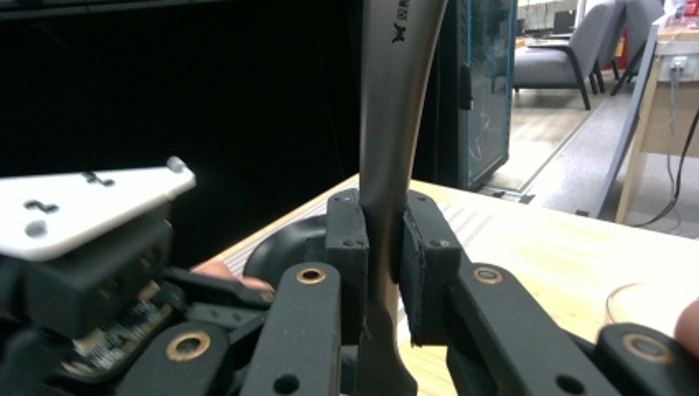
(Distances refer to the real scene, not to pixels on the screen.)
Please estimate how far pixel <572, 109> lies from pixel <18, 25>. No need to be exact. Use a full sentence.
Pixel <572, 109> and pixel <18, 25> sit about 336 centimeters from each other.
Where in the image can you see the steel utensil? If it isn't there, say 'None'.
<393, 124>
